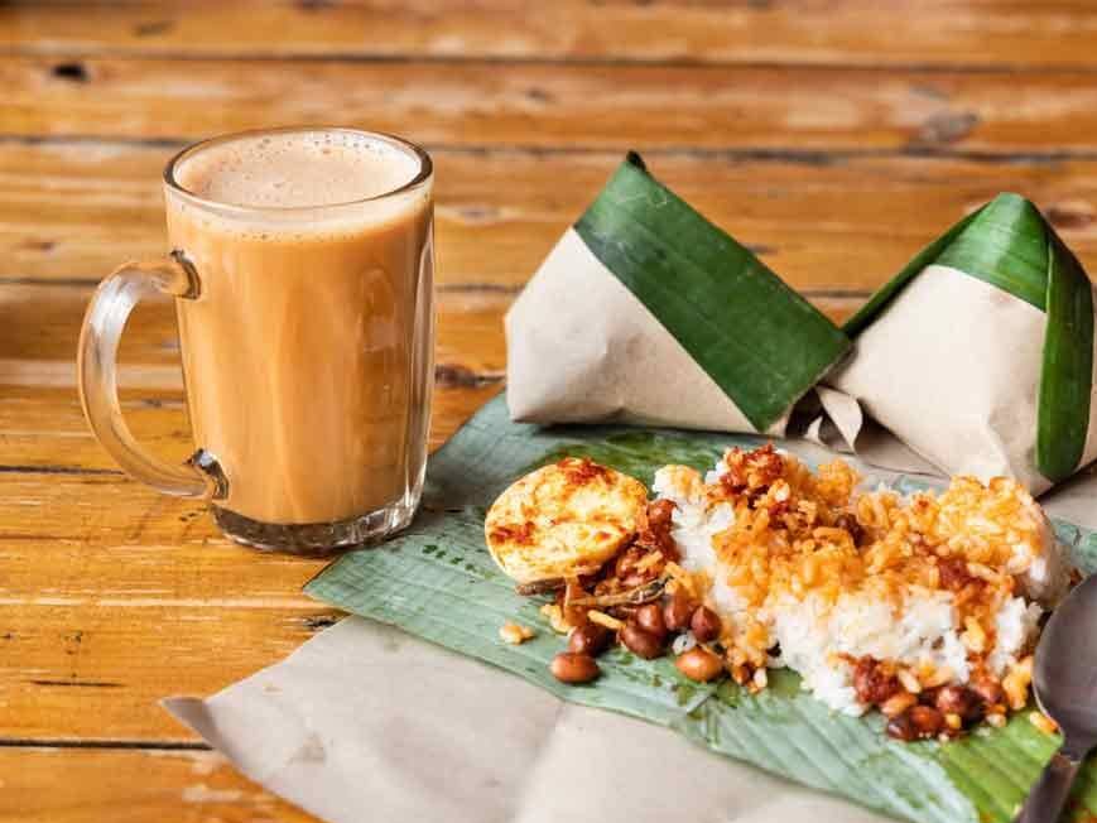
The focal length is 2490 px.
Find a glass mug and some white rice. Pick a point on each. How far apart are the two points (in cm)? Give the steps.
Glass mug: pixel (287, 336), depth ≈ 68.6 cm
White rice: pixel (861, 612), depth ≈ 64.3 cm
Gap across the image ≈ 17.1 cm
Depth gap = 68.6 − 64.3 = 4.3 cm
Straight-line distance = √(gap across the image² + depth gap²) = √(17.1² + 4.3²) = 17.6 cm
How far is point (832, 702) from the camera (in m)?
0.639
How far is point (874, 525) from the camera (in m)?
0.682
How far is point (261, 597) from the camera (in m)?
0.691
